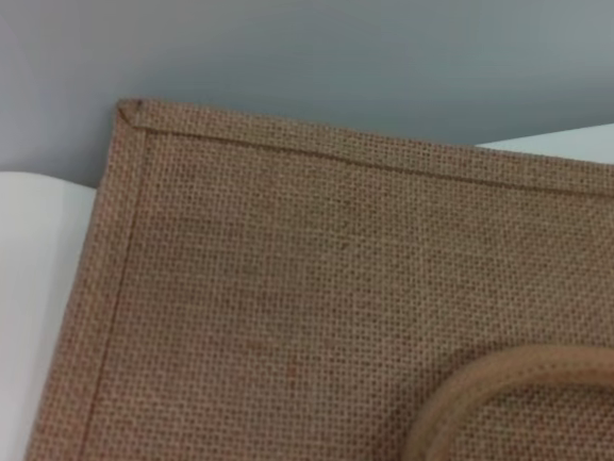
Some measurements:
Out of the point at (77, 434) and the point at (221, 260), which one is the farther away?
point at (221, 260)
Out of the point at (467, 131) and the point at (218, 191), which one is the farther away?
point at (467, 131)
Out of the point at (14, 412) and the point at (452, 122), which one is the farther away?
point at (452, 122)
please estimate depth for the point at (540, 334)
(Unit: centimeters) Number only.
20.6
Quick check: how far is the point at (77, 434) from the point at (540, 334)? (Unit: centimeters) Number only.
14.0
